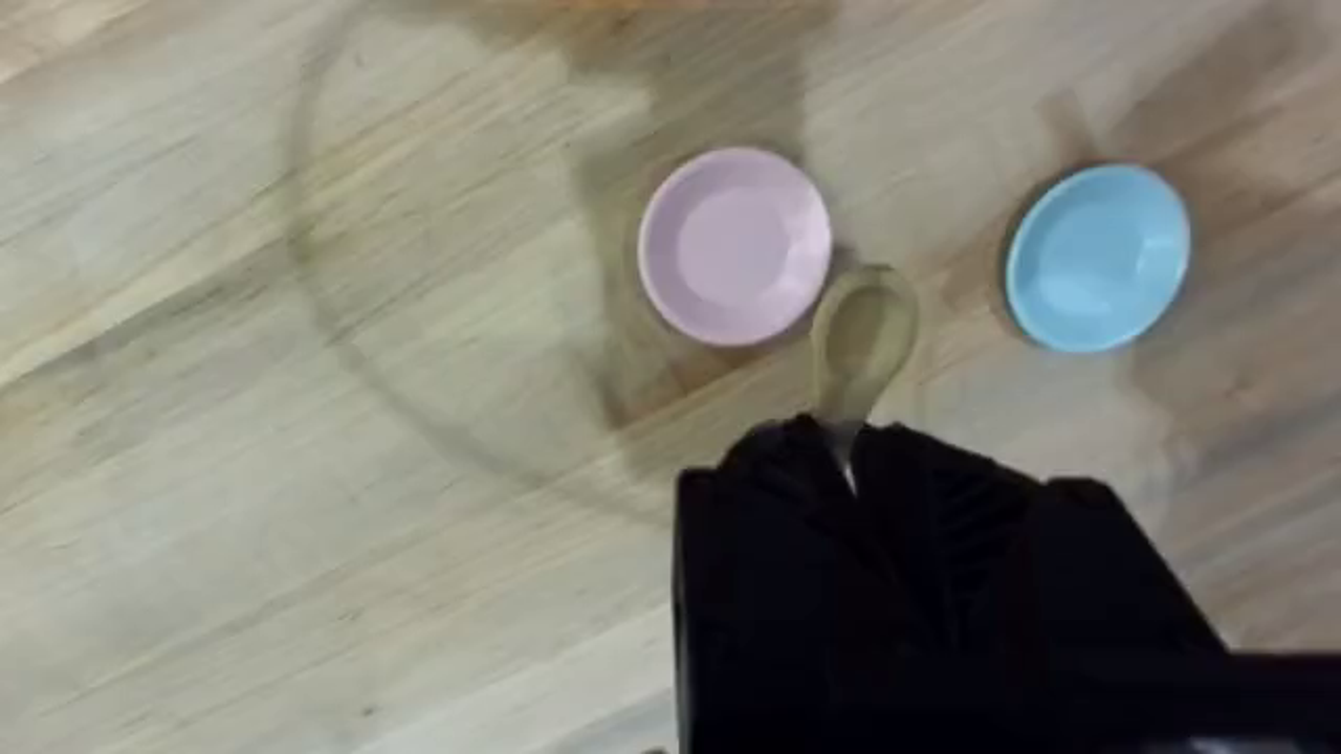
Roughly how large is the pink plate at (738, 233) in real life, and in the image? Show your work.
Actual span ≈ 7.8 cm
Opposite edges: (735, 149), (735, 344)
Span in pixels = 344 − 149 = 195 px
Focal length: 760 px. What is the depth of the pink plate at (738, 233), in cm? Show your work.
Distance from the camera = focal length × actual span / span in pixels = 760 × 7.8 / 195 = 30.4 cm
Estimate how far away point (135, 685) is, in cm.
36.2
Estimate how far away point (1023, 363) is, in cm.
34.8
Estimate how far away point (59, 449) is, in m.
0.324
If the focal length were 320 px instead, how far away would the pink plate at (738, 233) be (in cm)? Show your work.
Distance from the camera = focal length × actual span / span in pixels = 320 × 7.8 / 195 = 12.8 cm
